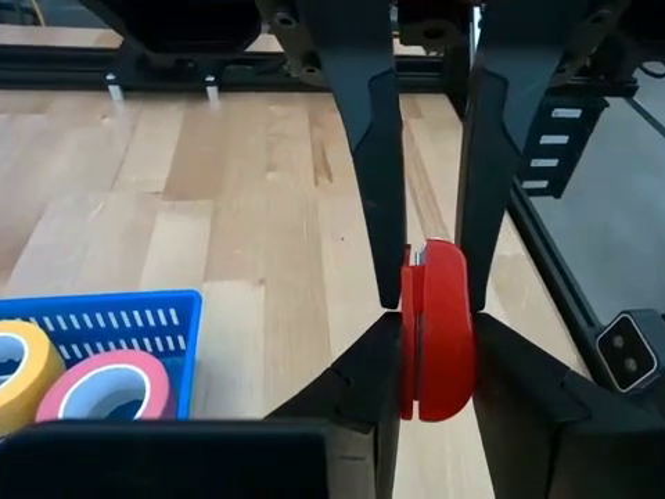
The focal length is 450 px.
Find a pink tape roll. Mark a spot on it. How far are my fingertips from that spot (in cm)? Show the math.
Where the fingertips would meet: at (433, 332), depth: about 11.0 cm
Pink tape roll: at (121, 376), depth: about 24.6 cm
Ahead = object depth - fingertip depth = 24.6 - 11.0 = 13.6 cm
Right of the fingertips: about -16.0 cm
Down from the fingertips: about 4.8 cm
Distance = sqrt(ahead^2 + right^2 + down^2) = sqrt(13.6^2 + (-16.0)^2 + 4.8^2) = 21.5 cm
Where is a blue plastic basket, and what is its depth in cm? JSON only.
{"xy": [93, 325], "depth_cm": 27.6}
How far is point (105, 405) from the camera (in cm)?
24.8
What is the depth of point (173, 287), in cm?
34.8
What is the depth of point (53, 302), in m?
0.262
